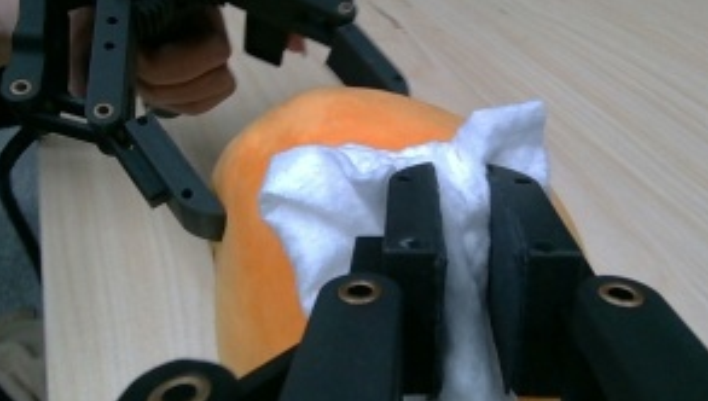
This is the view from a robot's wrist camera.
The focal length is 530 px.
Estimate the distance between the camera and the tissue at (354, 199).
9.2 cm
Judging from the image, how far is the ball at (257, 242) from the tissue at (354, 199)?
3.1 cm
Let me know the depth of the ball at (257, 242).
11.4 cm
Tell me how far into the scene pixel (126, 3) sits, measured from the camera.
18.2 cm
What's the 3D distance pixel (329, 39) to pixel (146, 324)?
15.0 cm
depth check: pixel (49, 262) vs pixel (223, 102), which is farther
pixel (223, 102)
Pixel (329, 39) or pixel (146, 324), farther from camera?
pixel (146, 324)
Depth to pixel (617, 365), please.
5.3 cm
